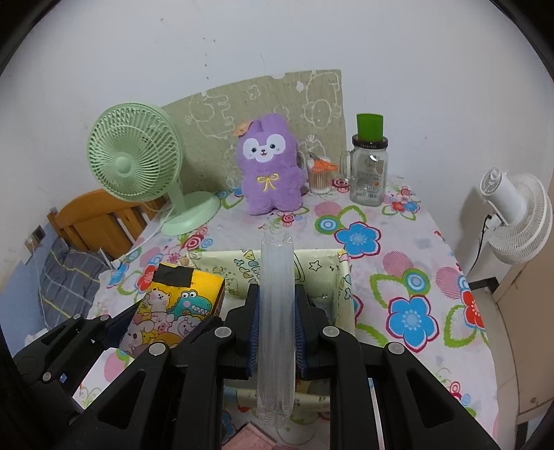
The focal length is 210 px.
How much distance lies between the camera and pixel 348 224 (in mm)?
383

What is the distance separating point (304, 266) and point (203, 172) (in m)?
0.452

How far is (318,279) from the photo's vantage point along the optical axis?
0.780ft

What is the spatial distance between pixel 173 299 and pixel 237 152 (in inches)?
15.35

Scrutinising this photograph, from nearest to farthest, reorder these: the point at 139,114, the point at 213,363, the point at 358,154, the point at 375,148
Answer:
the point at 213,363
the point at 139,114
the point at 375,148
the point at 358,154

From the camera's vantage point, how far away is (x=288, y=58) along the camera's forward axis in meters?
0.341

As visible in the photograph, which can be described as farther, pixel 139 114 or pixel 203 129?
pixel 203 129

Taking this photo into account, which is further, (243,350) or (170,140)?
(170,140)

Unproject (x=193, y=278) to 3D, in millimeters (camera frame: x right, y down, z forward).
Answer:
(-54, 27, 132)

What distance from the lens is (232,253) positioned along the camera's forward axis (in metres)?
0.236

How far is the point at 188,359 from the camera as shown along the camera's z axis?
0.213ft

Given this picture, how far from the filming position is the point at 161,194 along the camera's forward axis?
39.0 cm

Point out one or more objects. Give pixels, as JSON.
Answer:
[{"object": "clear plastic packet", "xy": [276, 311]}]

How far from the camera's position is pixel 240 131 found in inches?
16.90

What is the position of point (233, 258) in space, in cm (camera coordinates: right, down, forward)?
(-4.8, 2.4, 23.7)

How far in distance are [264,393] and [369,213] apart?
390 mm

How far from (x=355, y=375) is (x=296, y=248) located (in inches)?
12.26

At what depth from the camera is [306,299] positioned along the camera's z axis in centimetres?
10.0
